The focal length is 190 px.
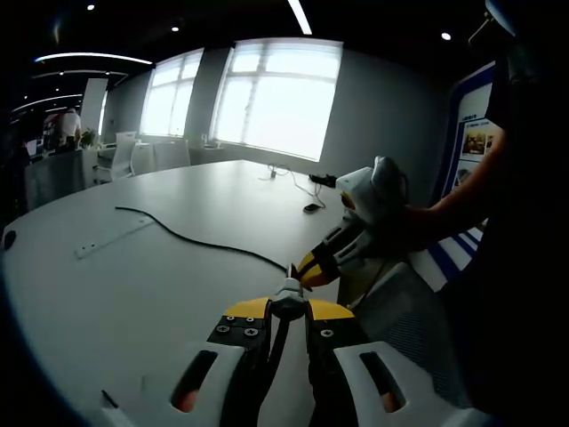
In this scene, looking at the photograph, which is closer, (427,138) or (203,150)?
(427,138)

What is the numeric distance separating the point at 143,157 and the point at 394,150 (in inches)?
159.48

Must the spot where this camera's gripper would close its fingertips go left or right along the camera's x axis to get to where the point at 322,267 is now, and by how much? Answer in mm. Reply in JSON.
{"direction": "right", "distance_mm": 43}

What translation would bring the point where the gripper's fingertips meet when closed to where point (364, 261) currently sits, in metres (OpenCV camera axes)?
(0.096, 0.002, 0.108)

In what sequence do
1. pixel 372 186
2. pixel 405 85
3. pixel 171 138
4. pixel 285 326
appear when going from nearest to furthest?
1. pixel 285 326
2. pixel 372 186
3. pixel 405 85
4. pixel 171 138

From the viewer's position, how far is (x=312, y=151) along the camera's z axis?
2358mm

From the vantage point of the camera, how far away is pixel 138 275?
0.292 metres

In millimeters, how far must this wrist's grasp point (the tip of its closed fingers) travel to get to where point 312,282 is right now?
133

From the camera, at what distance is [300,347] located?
256 millimetres

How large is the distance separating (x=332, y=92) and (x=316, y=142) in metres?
0.753

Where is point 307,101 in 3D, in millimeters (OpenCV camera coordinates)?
(263, -1514, 2184)

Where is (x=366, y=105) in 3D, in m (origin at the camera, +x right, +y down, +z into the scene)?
(0.937, -1.297, 1.810)

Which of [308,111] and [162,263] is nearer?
[162,263]

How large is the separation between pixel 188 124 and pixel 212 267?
11.560 feet

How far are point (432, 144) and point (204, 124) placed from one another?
344.6cm

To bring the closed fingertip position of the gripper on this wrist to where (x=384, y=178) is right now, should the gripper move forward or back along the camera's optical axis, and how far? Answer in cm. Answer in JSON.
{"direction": "forward", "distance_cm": 6.5}

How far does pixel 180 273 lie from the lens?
34.6cm

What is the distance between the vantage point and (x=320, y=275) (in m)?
0.234

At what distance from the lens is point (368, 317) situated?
28.9cm

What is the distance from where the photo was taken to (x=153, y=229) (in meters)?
0.459

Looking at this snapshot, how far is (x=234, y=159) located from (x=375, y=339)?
284.2 centimetres

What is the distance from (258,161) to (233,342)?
266.0 cm

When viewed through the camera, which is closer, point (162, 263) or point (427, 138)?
point (162, 263)

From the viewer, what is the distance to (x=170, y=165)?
1.547 meters

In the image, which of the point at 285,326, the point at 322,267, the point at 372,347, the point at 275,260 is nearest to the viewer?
the point at 372,347

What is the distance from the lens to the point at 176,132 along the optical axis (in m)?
3.067

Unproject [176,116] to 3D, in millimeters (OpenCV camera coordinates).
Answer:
(-2272, -2026, 2970)
